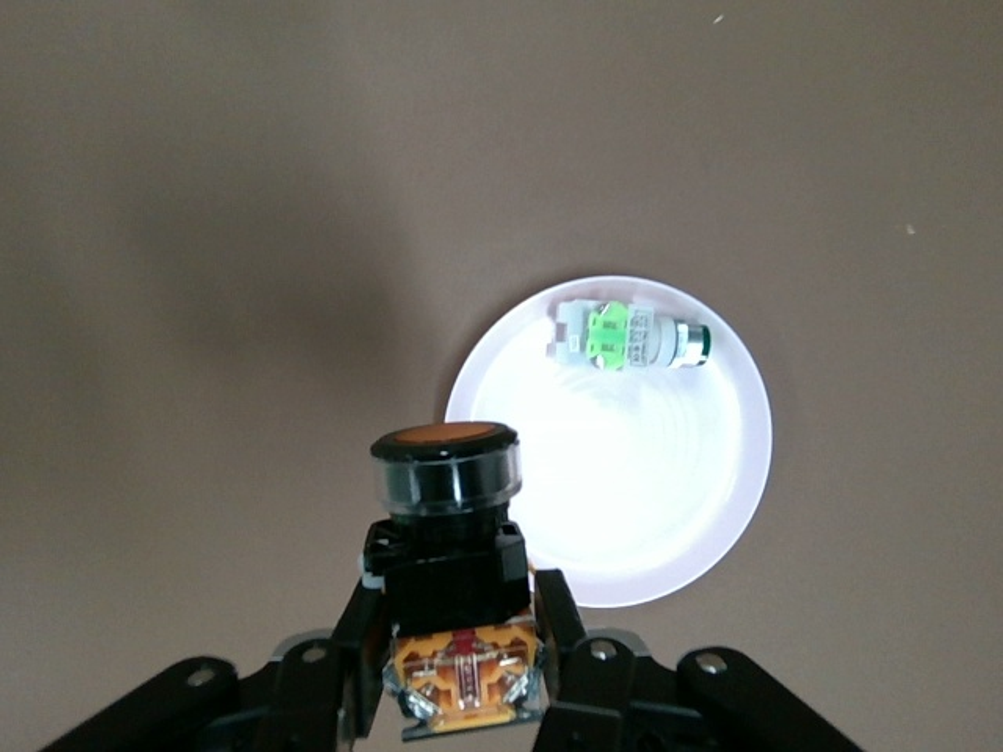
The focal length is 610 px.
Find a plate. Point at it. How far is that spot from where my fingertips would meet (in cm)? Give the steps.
Where the fingertips would meet: pixel (465, 599), depth ≈ 16.4 cm
Plate: pixel (646, 461), depth ≈ 35.2 cm
Forward = object depth - fingertip depth = 35.2 - 16.4 = 18.8 cm
Right of the fingertips ≈ 9.3 cm
Down from the fingertips ≈ -1.2 cm
Straight-line distance = sqrt(forward^2 + right^2 + down^2) = sqrt(18.8^2 + 9.3^2 + (-1.2)^2) = 21.0 cm
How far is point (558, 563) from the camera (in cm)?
34.9
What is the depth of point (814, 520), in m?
0.367
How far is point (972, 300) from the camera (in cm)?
36.4
